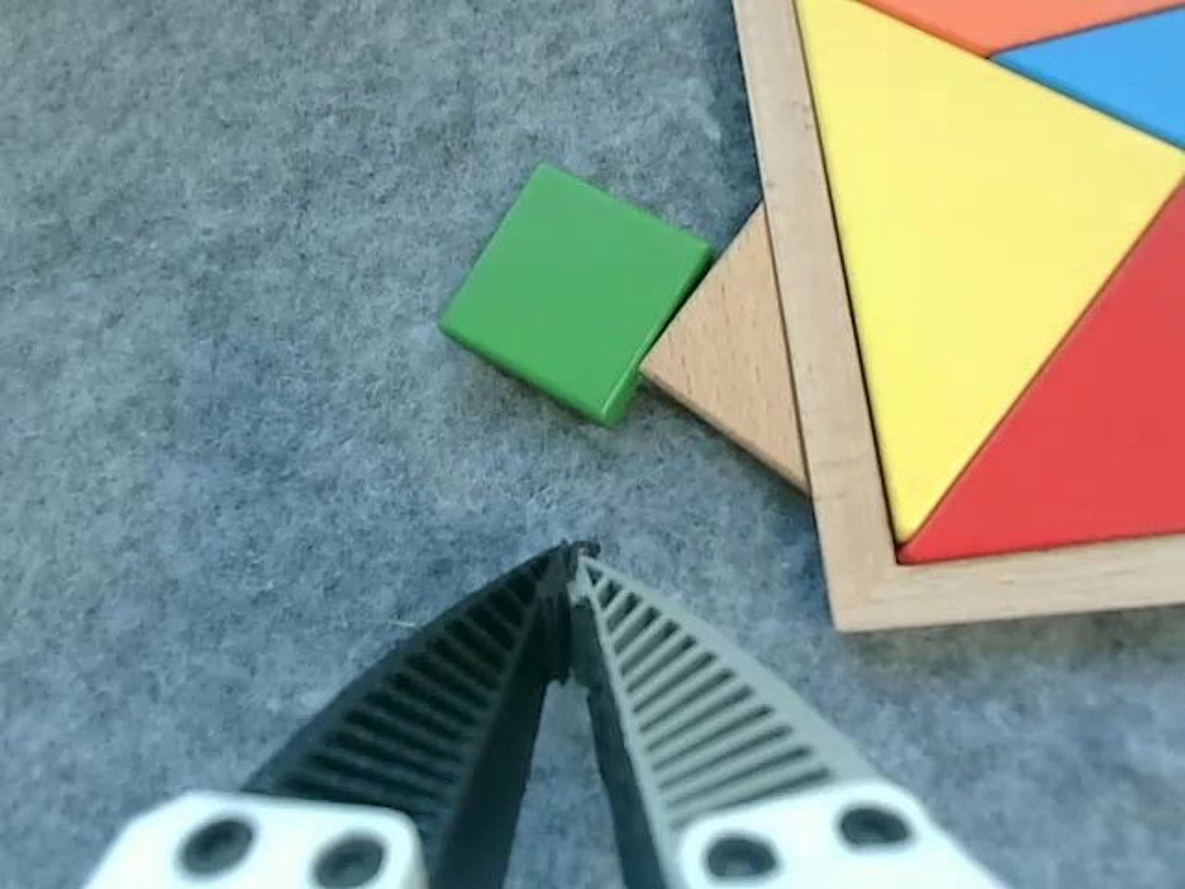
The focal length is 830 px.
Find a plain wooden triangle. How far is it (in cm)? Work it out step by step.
Pixel: (739, 354)
Opposite edges: (641, 370), (785, 348)
Span in the image = sqrt((785 - 641)**2 + (370 - 348)**2) = 146 px
True span ~ 2.4 cm
Distance from the camera = focal length * true span / span in the image = 830 * 2.4 / 146 = 13.6 cm
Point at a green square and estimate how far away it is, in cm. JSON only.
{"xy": [576, 289], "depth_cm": 14.5}
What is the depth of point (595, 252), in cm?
14.5
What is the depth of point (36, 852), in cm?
16.6
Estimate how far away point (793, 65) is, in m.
0.143
